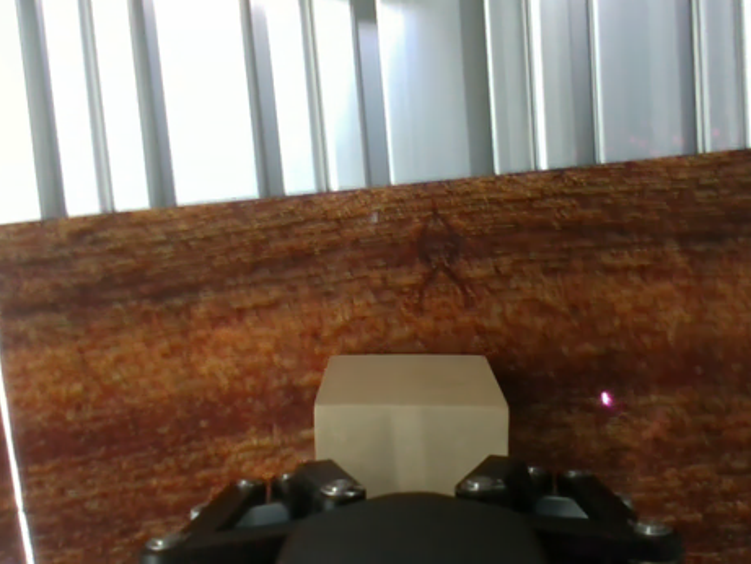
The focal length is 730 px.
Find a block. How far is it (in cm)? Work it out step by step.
Pixel: (409, 408)
Opposite edges: (315, 426), (507, 426)
Span in the image = 507 - 315 = 192 px
Physical span: about 5.0 cm
Distance from the camera = focal length * physical span / span in the image = 730 * 5.0 / 192 = 19.0 cm
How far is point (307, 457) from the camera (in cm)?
28.3
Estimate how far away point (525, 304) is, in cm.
28.1
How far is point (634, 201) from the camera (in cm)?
27.8
